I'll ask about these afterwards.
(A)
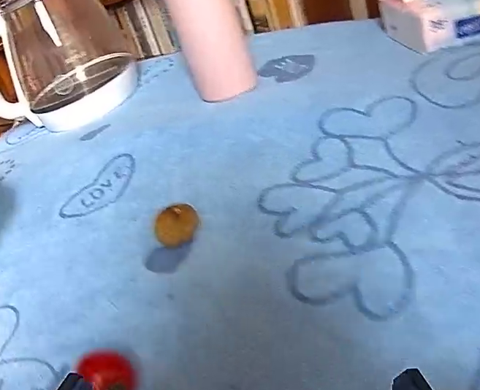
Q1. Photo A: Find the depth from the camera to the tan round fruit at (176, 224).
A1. 261 mm

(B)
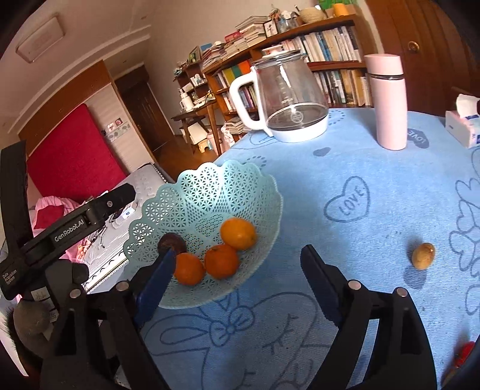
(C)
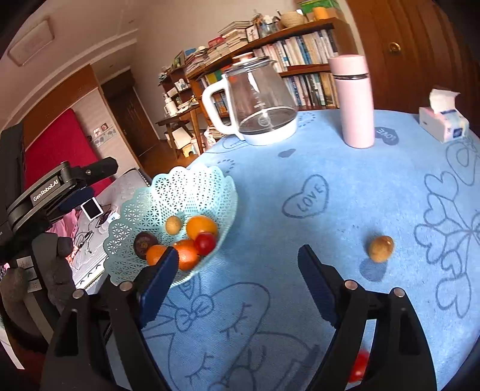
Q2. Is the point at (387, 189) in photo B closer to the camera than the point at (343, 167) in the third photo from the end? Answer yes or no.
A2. yes

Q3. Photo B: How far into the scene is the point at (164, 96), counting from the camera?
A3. 4005 mm

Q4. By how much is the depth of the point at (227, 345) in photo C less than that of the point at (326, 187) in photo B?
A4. 105 mm

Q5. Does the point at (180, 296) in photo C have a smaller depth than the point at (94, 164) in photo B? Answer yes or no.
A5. yes

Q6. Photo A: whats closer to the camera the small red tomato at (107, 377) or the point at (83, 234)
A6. the small red tomato at (107, 377)

